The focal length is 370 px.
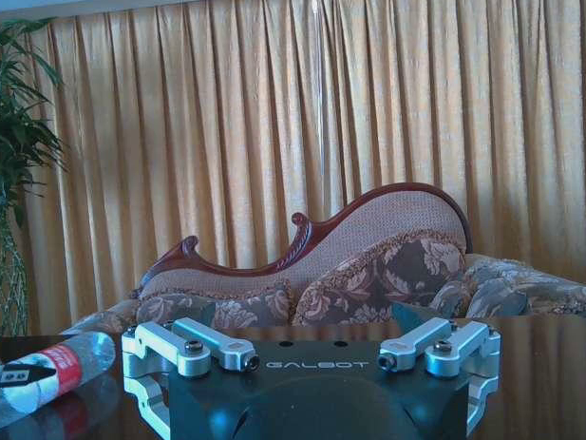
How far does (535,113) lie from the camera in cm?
229.0

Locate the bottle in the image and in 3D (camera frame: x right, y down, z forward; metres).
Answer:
[68,366], at (-0.280, 0.183, 0.455)

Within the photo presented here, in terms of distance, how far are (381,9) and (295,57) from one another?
61.1 cm

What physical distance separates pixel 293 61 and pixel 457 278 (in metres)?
1.632

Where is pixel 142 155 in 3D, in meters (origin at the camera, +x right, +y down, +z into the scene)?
(-0.990, -0.427, 2.435)

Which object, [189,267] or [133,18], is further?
[133,18]

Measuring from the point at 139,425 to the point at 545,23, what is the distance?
2.891 meters

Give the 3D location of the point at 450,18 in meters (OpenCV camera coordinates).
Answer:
(0.968, -1.239, 2.293)

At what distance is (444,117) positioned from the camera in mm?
2322

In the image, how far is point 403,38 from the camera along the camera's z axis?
2322 mm

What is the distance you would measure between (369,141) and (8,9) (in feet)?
7.625

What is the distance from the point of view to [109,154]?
8.024 ft

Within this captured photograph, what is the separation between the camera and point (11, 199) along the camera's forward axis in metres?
1.901

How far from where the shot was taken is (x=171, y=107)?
2.407m

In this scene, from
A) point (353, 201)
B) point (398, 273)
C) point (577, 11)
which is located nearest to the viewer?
point (398, 273)

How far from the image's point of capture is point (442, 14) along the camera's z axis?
229.7 cm

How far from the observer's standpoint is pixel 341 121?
2.346 meters

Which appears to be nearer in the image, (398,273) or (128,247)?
(398,273)
